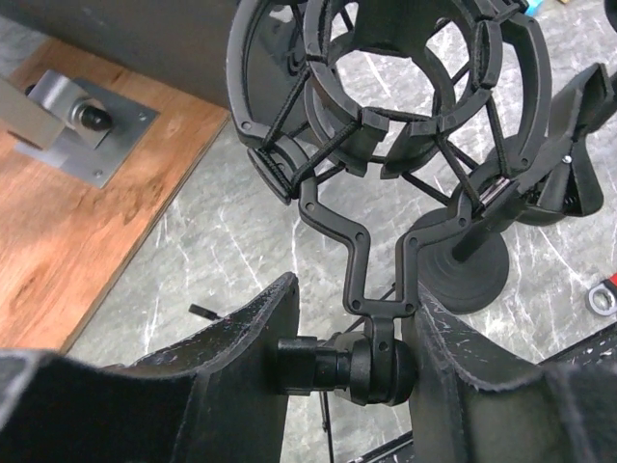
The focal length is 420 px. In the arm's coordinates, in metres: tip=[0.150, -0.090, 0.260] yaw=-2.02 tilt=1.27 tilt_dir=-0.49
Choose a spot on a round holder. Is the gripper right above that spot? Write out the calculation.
Round holder: pixel (466, 284)
Spot straight below the gripper: (330, 355)
Error right in the image ≈ 0.128 m
Error up in the image ≈ 0.068 m
Image right, in the arm's axes = (cos(yaw), sin(yaw)) = (cos(-2.02), sin(-2.02)) = (-0.434, -0.901)
Image up, in the arm's axes = (-sin(yaw), cos(yaw)) = (0.901, -0.434)
Move = error right × image right + error up × image up = 0.128 × (-0.434, -0.901) + 0.068 × (0.901, -0.434) = (0.006, -0.145) m
Goal = tip + move = (0.150, -0.090) + (0.006, -0.145) = (0.156, -0.235) m
Length of the move = √(0.006² + (-0.145)²) = 0.145 m
Lined up (within 0.02 m)? 0.145 ≥ 0.02, so no
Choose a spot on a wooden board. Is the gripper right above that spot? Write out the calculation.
Wooden board: pixel (54, 231)
Spot straight below the gripper: (330, 355)
Error right in the image ≈ -0.262 m
Error up in the image ≈ 0.102 m
Image right, in the arm's axes = (cos(yaw), sin(yaw)) = (cos(-2.02), sin(-2.02)) = (-0.434, -0.901)
Image up, in the arm's axes = (-sin(yaw), cos(yaw)) = (0.901, -0.434)
Move = error right × image right + error up × image up = -0.262 × (-0.434, -0.901) + 0.102 × (0.901, -0.434) = (0.206, 0.192) m
Goal = tip + move = (0.150, -0.090) + (0.206, 0.192) = (0.356, 0.102) m
Length of the move = √(0.206² + 0.192²) = 0.282 m
Lined up (within 0.02 m)? 0.282 ≥ 0.02, so no
